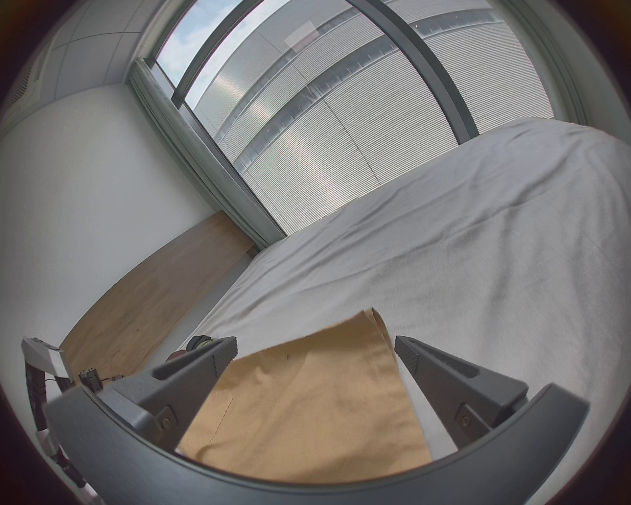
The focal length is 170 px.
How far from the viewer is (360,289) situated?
0.969 feet

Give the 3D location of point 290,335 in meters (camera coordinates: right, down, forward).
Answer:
(-0.048, 0.159, 0.309)

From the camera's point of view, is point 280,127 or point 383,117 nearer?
point 383,117

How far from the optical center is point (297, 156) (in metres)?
0.996

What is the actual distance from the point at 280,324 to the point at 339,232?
37.5 cm

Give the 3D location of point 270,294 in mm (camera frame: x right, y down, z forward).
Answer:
(-142, 132, 526)

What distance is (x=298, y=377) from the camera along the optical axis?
0.595 ft

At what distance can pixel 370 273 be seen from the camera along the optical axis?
312mm

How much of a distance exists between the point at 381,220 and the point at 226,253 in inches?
42.08

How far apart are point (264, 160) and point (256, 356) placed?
1.178 metres

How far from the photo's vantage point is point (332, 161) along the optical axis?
96.1cm

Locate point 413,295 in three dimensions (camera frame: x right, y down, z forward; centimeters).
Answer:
(13.8, 5.9, 21.4)

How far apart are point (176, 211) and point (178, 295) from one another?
60.8cm

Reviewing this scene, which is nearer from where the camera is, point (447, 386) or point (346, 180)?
point (447, 386)

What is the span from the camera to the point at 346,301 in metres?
0.293

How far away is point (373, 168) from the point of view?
916mm

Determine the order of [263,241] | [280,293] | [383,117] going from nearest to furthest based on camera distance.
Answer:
[280,293] < [383,117] < [263,241]

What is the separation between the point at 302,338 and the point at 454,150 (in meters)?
0.948

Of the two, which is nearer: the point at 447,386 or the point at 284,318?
the point at 447,386

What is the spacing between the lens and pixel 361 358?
0.159 meters

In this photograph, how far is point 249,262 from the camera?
4.147ft

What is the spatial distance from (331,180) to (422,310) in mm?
994

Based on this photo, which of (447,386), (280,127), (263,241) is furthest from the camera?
(263,241)
